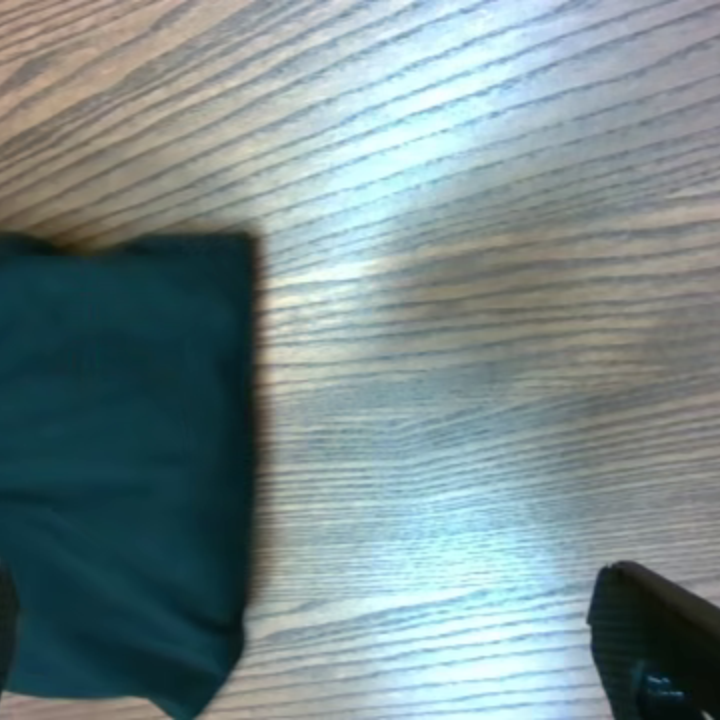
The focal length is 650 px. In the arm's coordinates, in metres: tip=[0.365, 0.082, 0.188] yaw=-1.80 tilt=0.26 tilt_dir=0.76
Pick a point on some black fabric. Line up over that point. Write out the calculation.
Black fabric: at (13, 369)
Going straight down, the gripper lands at: (404, 312)
Offset right in the image: about -0.191 m
Offset up in the image: about -0.038 m
Image right, in the arm's axes = (cos(yaw), sin(yaw)) = (cos(-1.80), sin(-1.80)) = (-0.227, -0.974)
Image up, in the arm's axes = (-sin(yaw), cos(yaw)) = (0.974, -0.227)
Move = offset right * image right + offset up * image up = -0.191 * (-0.227, -0.974) + (-0.038) * (0.974, -0.227) = (0.006, 0.195) m
Goal = tip + move = (0.365, 0.082) + (0.006, 0.195) = (0.371, 0.277) m
Length of the move = sqrt(0.006^2 + 0.195^2) = 0.195 m
Lined up already (within 0.02 m)? 0.195 >= 0.02, so no
